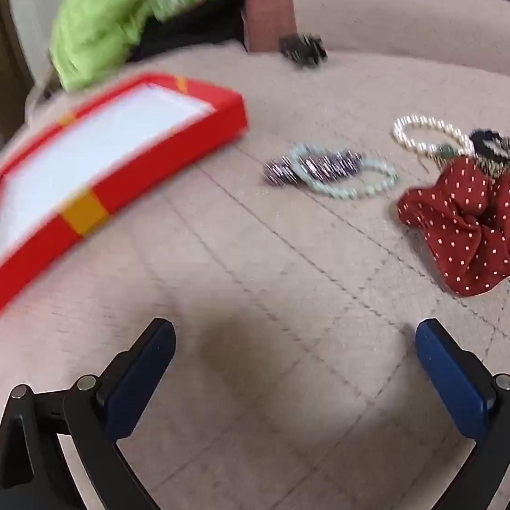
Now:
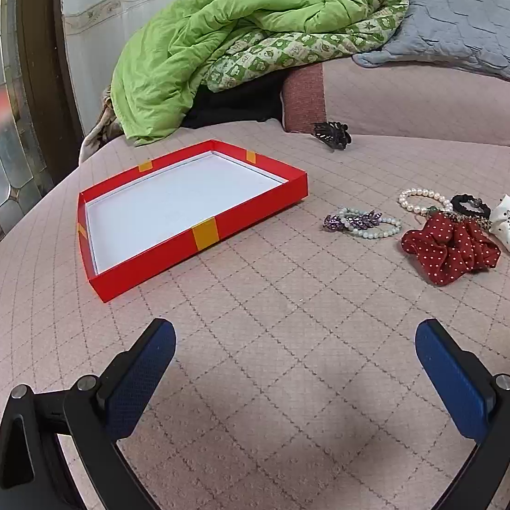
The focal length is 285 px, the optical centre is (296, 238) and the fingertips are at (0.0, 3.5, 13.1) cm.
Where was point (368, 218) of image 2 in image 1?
[341, 162]
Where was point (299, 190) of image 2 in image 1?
[233, 120]
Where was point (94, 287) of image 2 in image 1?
out of view
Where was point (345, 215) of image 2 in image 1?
[301, 157]
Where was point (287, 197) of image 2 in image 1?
[215, 132]
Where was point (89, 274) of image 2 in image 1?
out of view
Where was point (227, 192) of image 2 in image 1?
[144, 134]
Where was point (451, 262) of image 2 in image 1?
[488, 257]
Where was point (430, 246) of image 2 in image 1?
[450, 223]
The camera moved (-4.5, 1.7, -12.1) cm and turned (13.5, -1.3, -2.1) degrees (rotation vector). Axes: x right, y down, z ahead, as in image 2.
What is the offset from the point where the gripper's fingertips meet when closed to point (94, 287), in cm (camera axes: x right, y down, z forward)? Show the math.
In image 1: out of view, so can't triangulate
Estimated depth: about 20.4 cm
Right of the camera: about -17.9 cm
Down from the camera: about 4.3 cm
From the fingertips = (right, down, depth) - fingertips = (-17.9, 4.3, 20.4) - (0.0, 3.5, 13.1) = (-17.9, 0.8, 7.3) cm
If I closed now, would that point be between the fingertips? no
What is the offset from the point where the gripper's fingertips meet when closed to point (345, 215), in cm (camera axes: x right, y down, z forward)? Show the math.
In image 1: (301, 157)
Lens distortion: small
Without the rotation = (301, 157) rotated by (-13.5, 1.3, 2.1) degrees = (309, 227)
Parallax in x = 309 - 345 = -36 px
Pixels from centre = 309 - 296 = 13 px
Depth = (focal length * move right - pixels from centre * move ahead) / parallax = (285 * (-4.5) - 13 * (-12.1)) / (-36) = (-1282.5 - (-157.3)) / (-36) = -1125.2 / (-36) = 31.3 cm
Right of the camera = (x - centre x) * depth / focal length = (345 - 296) * 31.3 / 285 = 5.4 cm
Down from the camera = (y - centre y) * depth / focal length = (215 - 238) * 31.3 / 285 = -2.5 cm
From the fingertips = (right, down, depth) - fingertips = (5.4, -2.5, 31.3) - (0.0, 3.5, 13.1) = (5.4, -6.0, 18.2) cm
If I closed now, would that point be between the fingertips? no
